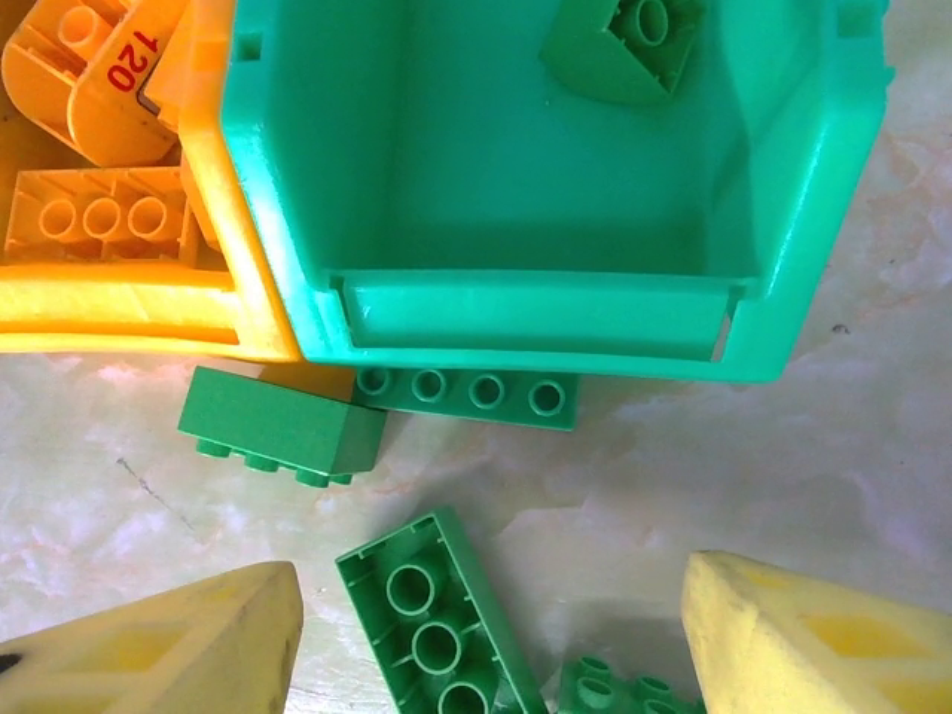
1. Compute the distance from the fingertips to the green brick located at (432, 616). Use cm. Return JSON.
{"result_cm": 6.9}
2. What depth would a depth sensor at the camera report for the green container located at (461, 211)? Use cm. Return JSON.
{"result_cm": 18.5}
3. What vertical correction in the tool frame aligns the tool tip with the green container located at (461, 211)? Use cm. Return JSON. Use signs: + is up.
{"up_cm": 3.7}
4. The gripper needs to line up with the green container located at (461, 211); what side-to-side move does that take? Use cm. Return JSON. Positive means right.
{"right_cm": -0.8}
